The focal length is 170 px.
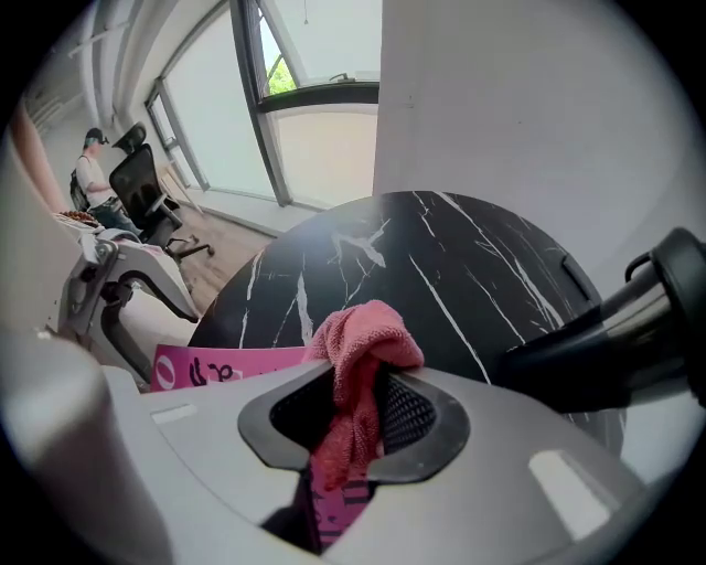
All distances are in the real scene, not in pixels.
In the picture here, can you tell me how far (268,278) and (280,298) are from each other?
0.117 feet

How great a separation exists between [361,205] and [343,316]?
22.5 cm

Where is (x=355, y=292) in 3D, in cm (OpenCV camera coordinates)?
(0.4, 1.5, 18.3)

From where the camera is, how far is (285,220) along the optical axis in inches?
50.70

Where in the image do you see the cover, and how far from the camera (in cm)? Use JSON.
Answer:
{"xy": [221, 364], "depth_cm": 11.3}

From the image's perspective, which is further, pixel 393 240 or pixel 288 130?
pixel 288 130

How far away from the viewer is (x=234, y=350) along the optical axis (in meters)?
0.12

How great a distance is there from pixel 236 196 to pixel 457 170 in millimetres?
2108

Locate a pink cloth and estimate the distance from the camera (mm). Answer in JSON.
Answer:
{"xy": [359, 354], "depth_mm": 85}

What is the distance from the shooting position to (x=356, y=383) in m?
0.09

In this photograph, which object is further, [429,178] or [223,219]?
[223,219]

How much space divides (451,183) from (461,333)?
542mm

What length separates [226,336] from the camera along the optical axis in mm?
155

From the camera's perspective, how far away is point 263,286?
0.623 ft

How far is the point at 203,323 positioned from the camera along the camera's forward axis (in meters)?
0.16

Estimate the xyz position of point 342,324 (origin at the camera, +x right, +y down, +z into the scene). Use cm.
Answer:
(-0.6, 3.0, 10.5)

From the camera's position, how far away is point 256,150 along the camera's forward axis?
108.9 cm

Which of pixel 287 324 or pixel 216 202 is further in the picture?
pixel 216 202

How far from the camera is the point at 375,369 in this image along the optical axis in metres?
0.09
